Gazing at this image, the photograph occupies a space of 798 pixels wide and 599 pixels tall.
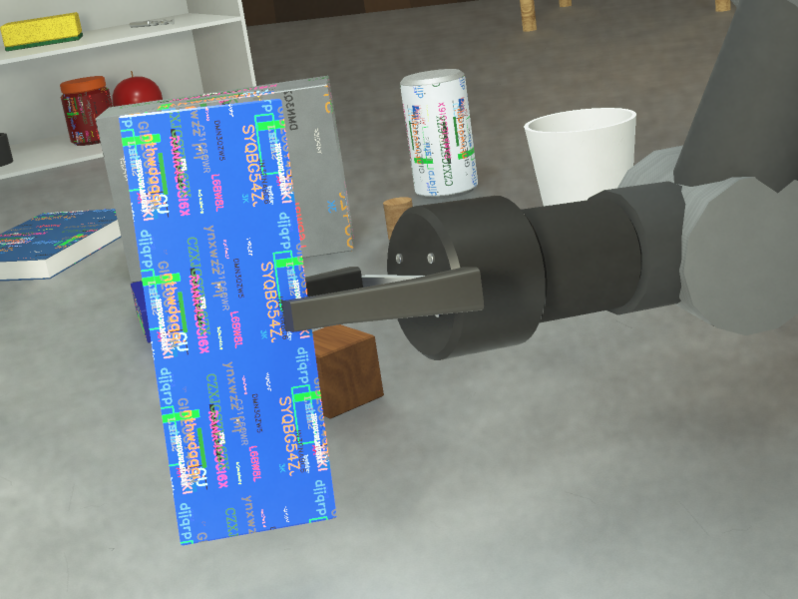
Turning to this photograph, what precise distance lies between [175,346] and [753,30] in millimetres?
317

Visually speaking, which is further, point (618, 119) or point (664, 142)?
point (664, 142)

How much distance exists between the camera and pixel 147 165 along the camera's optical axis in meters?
0.508

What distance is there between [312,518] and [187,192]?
0.150m

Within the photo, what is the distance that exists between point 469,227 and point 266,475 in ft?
0.493

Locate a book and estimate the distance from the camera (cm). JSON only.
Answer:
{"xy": [55, 243], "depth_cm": 121.4}

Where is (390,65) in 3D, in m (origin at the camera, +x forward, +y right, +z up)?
(2.269, -0.016, 0.434)

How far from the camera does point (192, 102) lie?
3.527ft

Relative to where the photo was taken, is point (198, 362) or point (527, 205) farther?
point (527, 205)

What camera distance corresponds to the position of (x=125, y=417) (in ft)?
2.644

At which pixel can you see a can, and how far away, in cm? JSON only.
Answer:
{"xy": [439, 133], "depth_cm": 122.3}

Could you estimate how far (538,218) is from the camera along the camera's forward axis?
0.607m

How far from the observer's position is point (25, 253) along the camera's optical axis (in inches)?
46.93

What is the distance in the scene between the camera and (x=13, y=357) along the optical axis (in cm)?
95.6

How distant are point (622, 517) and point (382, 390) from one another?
223 millimetres

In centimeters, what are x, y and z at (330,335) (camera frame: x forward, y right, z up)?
(77.4, -4.3, -2.3)

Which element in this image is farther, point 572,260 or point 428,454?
point 428,454

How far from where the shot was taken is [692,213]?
0.625m

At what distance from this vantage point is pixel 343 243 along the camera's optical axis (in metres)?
1.107
